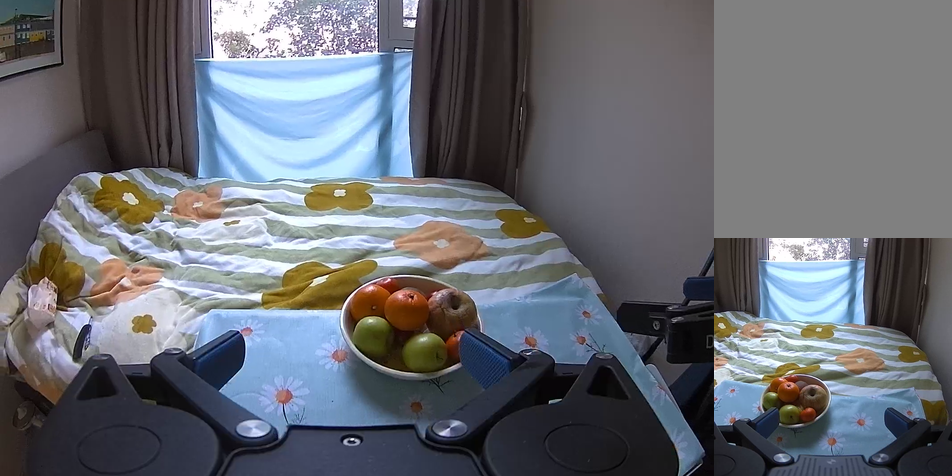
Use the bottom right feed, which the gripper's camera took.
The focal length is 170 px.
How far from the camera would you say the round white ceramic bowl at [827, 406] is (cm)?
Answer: About 43.4 cm.
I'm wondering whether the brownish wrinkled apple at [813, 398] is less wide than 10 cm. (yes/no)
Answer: yes
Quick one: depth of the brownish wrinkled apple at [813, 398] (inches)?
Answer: That's 16.4 in.
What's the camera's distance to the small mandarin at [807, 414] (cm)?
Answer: About 38.9 cm.
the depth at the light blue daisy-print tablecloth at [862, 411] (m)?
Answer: About 0.460 m.
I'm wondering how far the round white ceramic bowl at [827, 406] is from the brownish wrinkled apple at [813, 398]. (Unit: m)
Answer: Estimated: 0.046 m.
